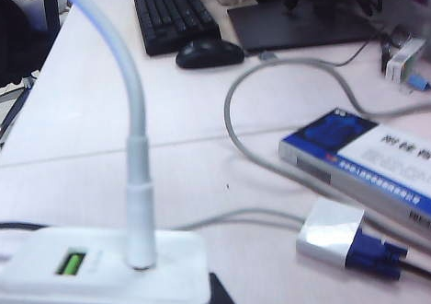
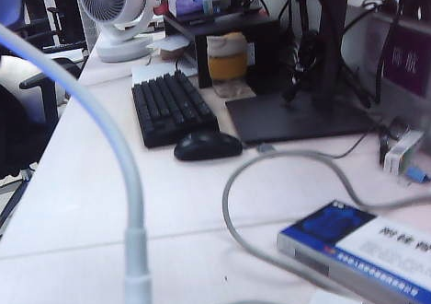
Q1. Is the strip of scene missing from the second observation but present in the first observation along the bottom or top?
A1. bottom

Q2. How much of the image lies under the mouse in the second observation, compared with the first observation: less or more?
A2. less

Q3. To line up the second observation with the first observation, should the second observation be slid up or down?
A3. up

